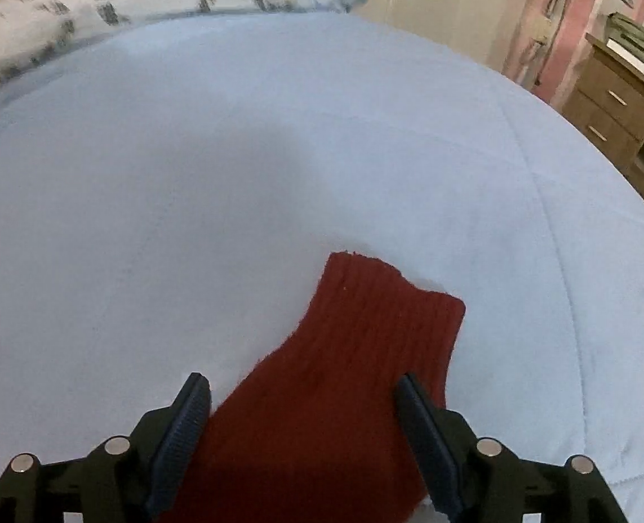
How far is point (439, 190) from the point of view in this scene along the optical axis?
0.709 ft

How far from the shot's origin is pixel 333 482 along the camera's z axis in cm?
9.7

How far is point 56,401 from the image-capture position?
10.2 cm

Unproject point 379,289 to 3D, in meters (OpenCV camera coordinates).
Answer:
(0.025, 0.012, 0.149)

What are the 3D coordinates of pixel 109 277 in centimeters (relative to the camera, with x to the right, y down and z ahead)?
(-9.9, 0.6, 14.2)

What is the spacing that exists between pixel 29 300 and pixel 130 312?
0.199ft

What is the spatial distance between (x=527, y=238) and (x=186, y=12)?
47.2cm

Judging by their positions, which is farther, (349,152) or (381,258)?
(349,152)

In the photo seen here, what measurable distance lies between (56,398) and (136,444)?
2.88 inches

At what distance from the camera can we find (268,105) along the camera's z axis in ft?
0.828

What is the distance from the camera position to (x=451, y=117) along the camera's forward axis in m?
0.289

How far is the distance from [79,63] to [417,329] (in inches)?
16.96

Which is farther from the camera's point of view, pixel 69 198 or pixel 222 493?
pixel 69 198

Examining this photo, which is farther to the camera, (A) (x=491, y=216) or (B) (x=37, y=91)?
(B) (x=37, y=91)

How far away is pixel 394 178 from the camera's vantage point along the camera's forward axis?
21.6 cm

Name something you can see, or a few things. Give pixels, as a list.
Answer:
- wooden dresser (626, 100)

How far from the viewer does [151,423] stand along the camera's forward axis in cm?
7.7

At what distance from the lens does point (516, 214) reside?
21.6cm
